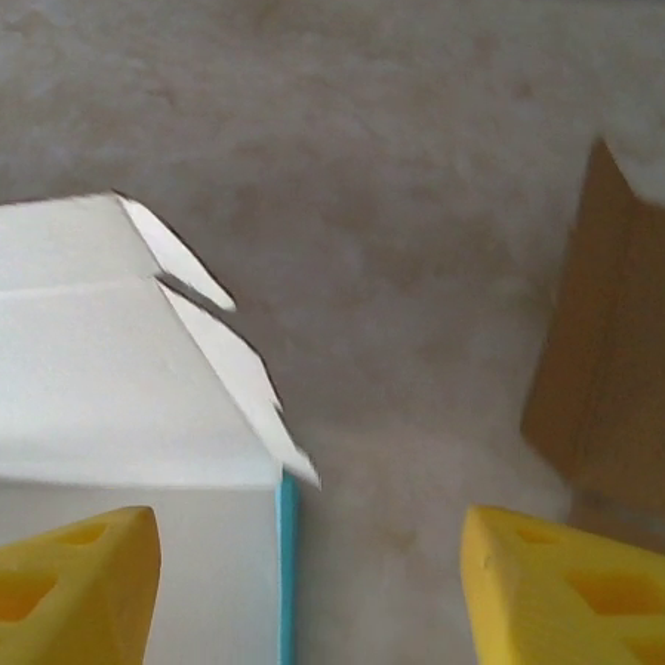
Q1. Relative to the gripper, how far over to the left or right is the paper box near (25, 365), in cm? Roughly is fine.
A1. 9 to the left

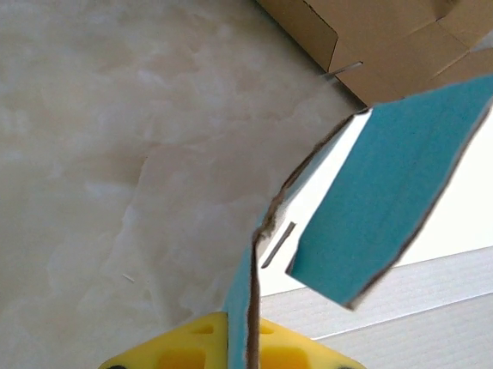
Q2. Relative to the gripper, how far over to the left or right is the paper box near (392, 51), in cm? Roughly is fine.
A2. 15 to the right

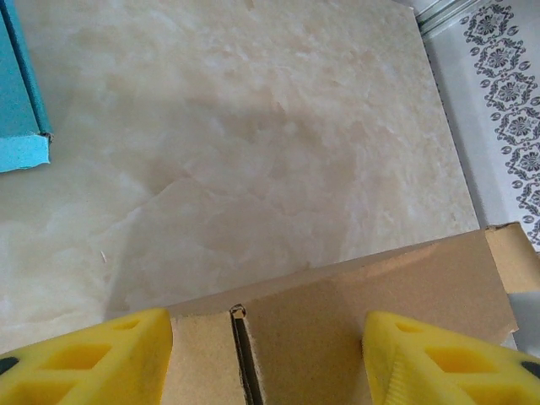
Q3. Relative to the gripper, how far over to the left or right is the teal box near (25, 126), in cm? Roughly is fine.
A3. 12 to the left

